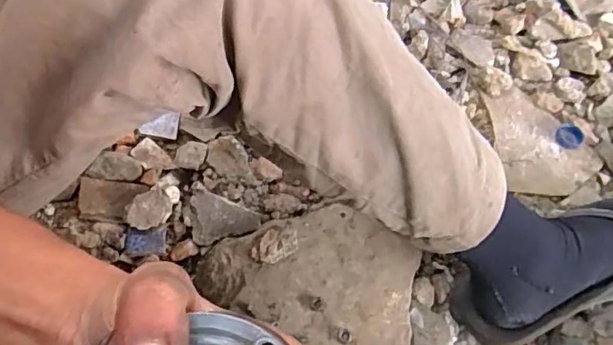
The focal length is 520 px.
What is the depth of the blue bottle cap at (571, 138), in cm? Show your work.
Edges: (554, 137), (584, 137)
Actual span ≈ 3.8 cm
Span in pixels = 584 - 554 = 30 px
Distance = focal length * actual span / span in pixels = 520 * 3.8 / 30 = 65.9 cm
